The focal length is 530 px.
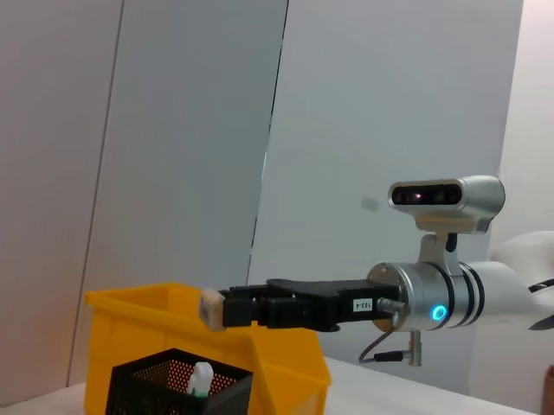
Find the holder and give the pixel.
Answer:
[178,383]

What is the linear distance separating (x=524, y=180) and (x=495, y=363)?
2.953 feet

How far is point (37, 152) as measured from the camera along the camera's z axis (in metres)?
0.510

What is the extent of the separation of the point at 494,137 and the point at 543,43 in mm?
1867

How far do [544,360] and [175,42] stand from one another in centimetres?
252.5

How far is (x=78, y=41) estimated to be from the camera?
537 mm

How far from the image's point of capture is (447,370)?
35.39 inches

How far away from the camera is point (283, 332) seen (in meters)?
0.562

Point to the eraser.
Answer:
[213, 305]

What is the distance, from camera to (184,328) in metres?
0.465

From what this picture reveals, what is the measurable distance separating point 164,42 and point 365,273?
20.18 inches

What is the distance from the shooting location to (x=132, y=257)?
2.150 feet

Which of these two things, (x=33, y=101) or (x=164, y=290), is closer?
(x=33, y=101)

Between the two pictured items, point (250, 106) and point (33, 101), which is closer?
point (33, 101)

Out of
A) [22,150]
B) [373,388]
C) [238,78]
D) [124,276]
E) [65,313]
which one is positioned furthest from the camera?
[238,78]

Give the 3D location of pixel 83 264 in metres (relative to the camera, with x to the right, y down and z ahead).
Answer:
(-0.206, 0.060, 0.583)

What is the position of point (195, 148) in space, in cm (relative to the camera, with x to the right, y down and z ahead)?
(-10.8, -8.8, 74.8)

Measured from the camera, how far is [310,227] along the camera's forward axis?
944mm

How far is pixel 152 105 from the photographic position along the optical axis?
652 millimetres
